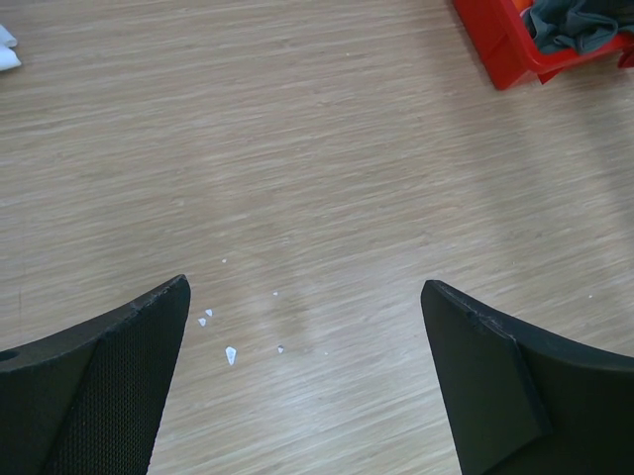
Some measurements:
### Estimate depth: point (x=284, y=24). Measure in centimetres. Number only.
44.5

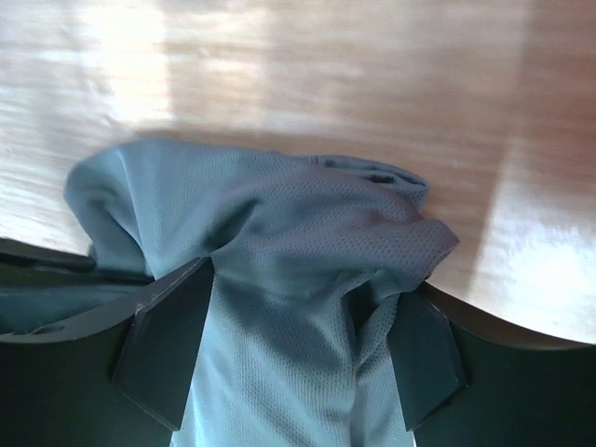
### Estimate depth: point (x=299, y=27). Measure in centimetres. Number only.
12.5

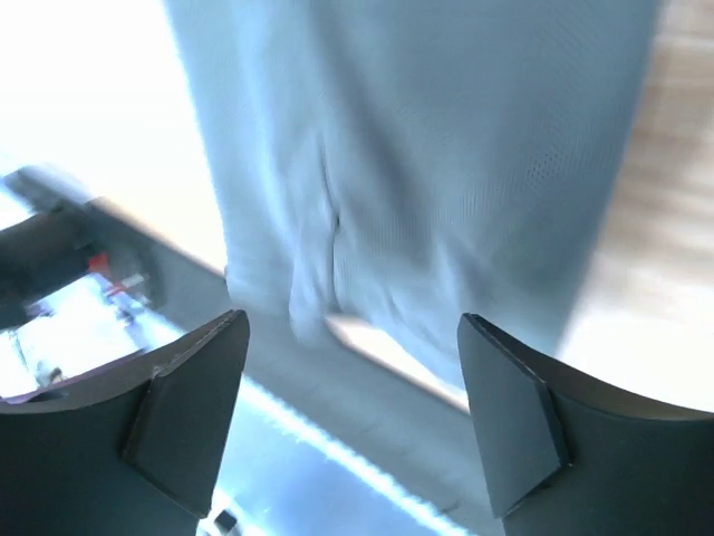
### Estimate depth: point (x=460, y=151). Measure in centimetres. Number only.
15.0

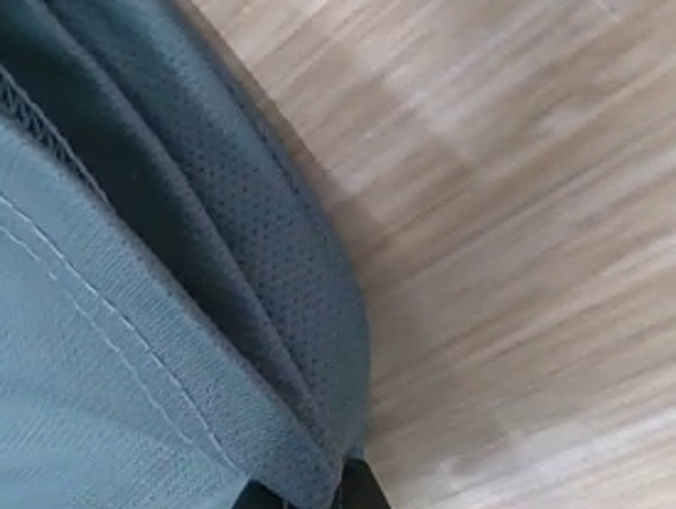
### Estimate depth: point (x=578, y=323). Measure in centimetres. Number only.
13.0

